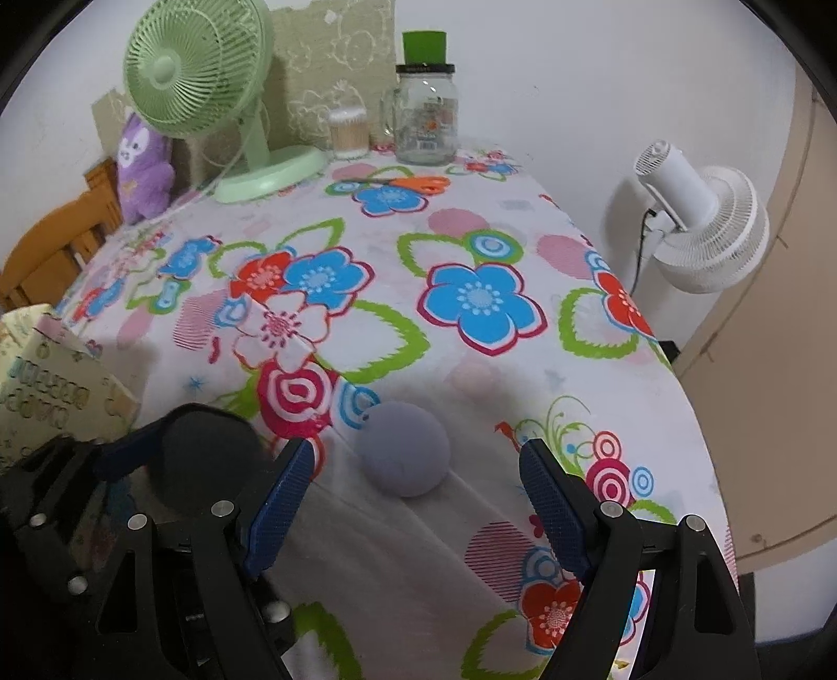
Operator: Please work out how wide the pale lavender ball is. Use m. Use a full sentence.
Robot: The real width of the pale lavender ball is roughly 0.044 m.
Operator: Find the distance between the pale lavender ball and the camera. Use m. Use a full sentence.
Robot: The camera is separated from the pale lavender ball by 0.141 m.
